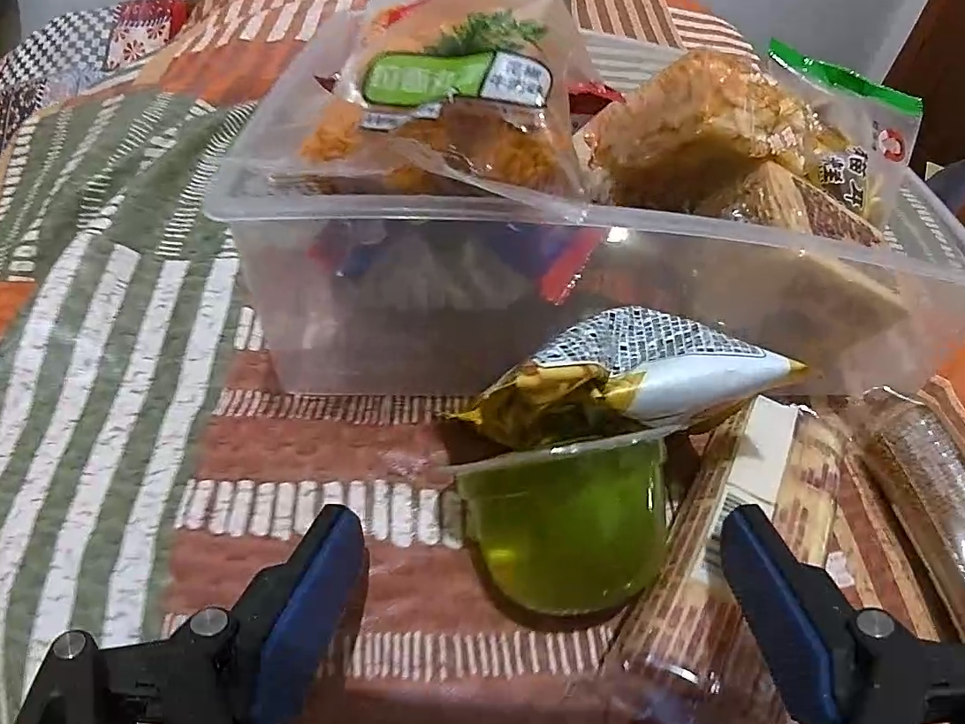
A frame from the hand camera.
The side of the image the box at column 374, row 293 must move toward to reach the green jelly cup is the right.
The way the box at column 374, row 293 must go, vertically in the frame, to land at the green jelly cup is down.
